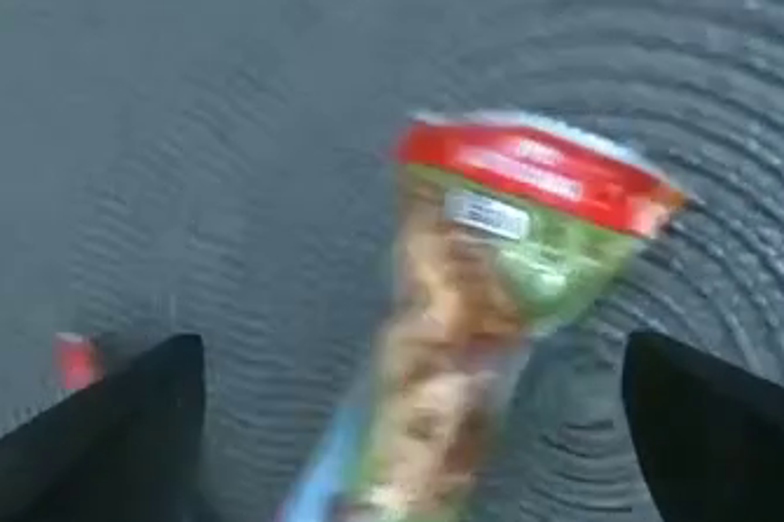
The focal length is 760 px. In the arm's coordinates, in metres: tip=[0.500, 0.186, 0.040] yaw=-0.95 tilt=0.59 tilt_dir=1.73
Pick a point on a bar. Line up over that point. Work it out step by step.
Bar: at (485, 277)
Going straight down, the gripper lands at: (429, 354)
Offset right in the picture ≈ 0.007 m
Offset up in the picture ≈ 0.012 m
Picture right, in the arm's axes = (cos(yaw), sin(yaw)) = (cos(-0.95), sin(-0.95)) = (0.582, -0.813)
Picture up, in the arm's axes = (-sin(yaw), cos(yaw)) = (0.813, 0.582)
Move = offset right × picture right + offset up × picture up = 0.007 × (0.582, -0.813) + 0.012 × (0.813, 0.582) = (0.014, 0.001) m
New position = tip + move = (0.500, 0.186) + (0.014, 0.001) = (0.514, 0.187) m
Length of the move = √(0.014² + 0.001²) = 0.014 m
Lined up before the move (within 0.02 m)? 0.014 < 0.02, so yes
